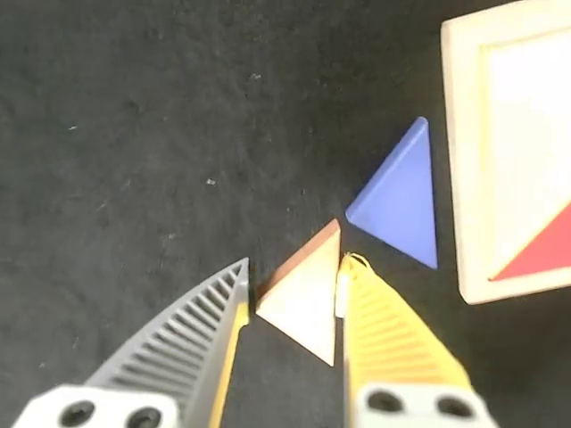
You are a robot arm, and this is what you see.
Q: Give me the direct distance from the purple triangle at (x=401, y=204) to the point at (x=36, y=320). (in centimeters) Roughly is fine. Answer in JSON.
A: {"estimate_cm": 17}
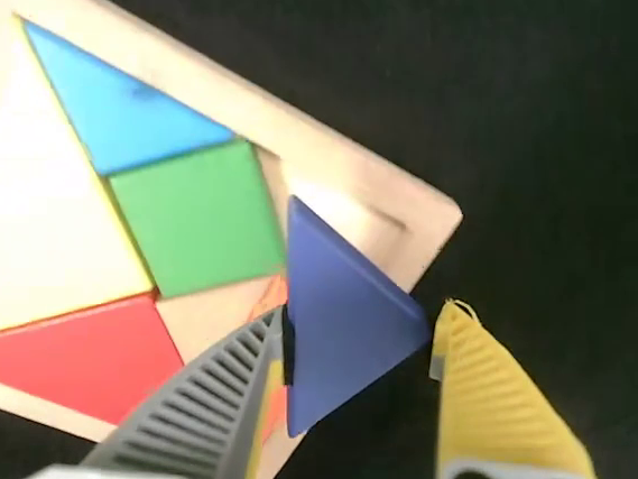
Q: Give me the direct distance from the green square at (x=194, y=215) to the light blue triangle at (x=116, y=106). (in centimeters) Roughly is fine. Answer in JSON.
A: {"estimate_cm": 3}
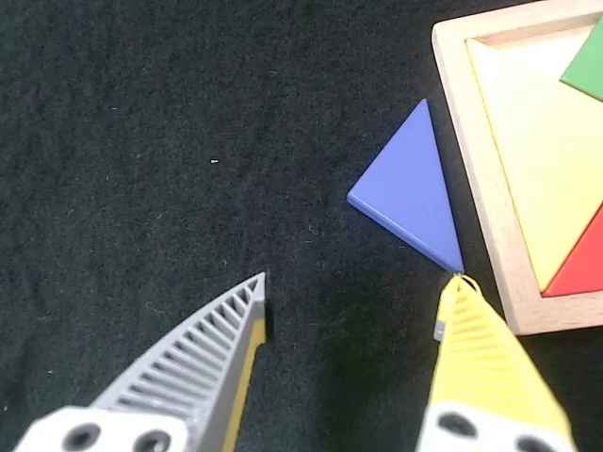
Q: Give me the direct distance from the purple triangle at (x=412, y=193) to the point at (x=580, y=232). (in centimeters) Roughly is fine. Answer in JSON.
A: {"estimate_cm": 5}
